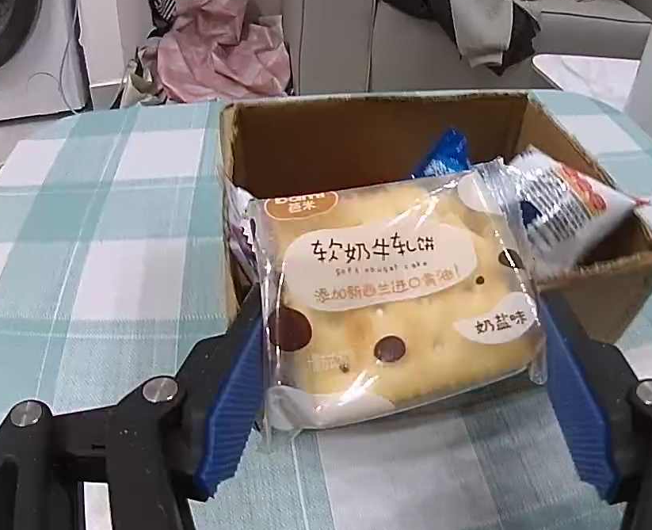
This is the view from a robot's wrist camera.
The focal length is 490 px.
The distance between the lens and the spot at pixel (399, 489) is 8.9 in.
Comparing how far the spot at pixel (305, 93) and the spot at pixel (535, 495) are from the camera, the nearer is the spot at pixel (535, 495).
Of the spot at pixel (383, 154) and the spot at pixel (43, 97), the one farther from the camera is the spot at pixel (43, 97).
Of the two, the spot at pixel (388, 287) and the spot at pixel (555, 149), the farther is the spot at pixel (555, 149).
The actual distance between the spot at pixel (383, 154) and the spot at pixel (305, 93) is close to 39.6 in.
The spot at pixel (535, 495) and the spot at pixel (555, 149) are 8.0 in apart.
